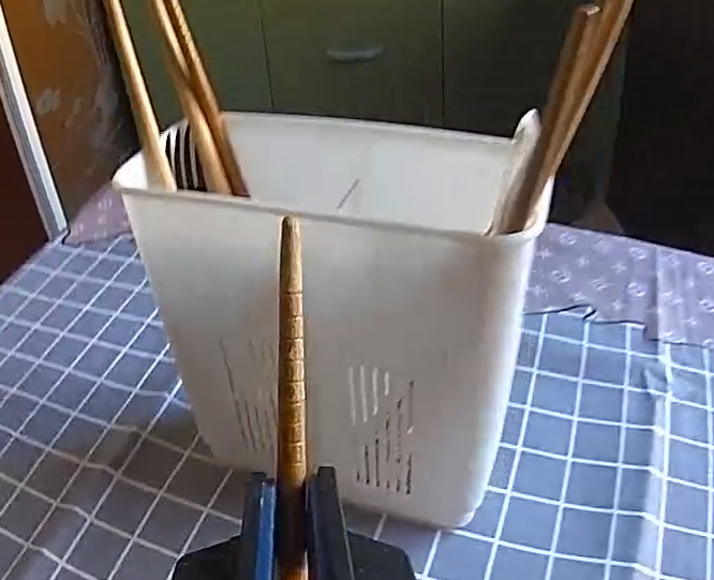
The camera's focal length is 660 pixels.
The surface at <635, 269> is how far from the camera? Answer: The depth is 42.3 cm.
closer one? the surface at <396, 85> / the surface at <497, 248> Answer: I'd say the surface at <497, 248>.
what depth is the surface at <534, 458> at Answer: That's 31.0 cm.
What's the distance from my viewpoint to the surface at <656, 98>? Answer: Maybe 130.0 cm.
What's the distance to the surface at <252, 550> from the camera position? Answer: Looks like 9.2 cm.
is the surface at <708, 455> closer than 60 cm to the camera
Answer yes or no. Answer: yes
